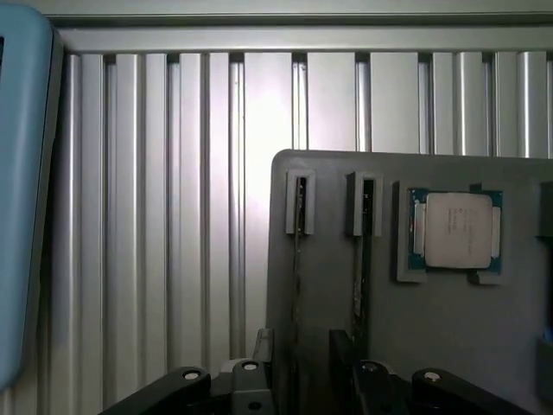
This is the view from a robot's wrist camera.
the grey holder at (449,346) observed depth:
20.2 centimeters
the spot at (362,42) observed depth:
21.4 centimeters
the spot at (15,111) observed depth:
18.0 centimeters
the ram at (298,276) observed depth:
20.0 centimeters
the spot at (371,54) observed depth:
21.4 centimeters
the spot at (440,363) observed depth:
20.2 centimeters
